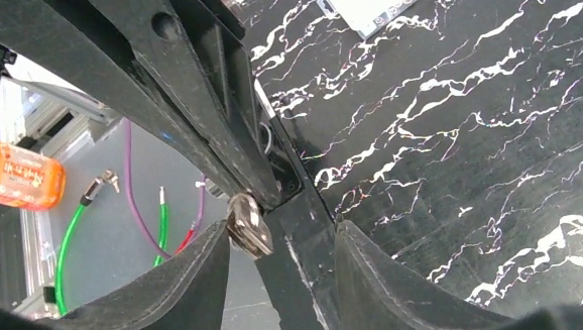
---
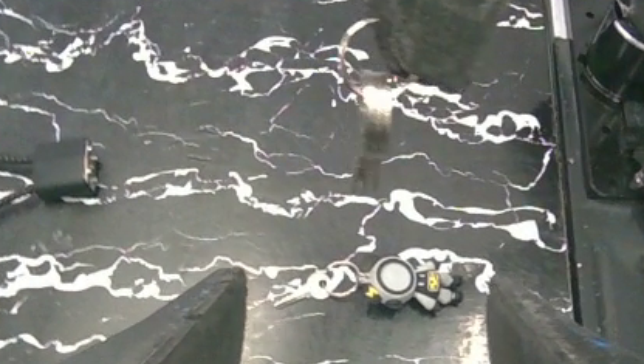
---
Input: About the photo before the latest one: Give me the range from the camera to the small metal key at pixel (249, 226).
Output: 6.6 inches
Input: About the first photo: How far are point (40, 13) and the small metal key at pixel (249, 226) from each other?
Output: 3.9 inches
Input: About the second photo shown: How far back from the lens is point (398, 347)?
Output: 14.6 inches
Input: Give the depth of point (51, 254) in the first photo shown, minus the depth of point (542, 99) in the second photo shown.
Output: 13.7 inches
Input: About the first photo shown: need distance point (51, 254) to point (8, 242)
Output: 73.3 inches
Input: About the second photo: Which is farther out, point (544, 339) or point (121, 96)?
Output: point (121, 96)
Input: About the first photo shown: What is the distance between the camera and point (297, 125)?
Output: 24.1 inches
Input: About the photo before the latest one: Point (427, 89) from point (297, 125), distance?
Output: 7.1 inches
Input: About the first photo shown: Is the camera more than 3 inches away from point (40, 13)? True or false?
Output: true
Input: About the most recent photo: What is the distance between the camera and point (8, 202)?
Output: 16.3 inches
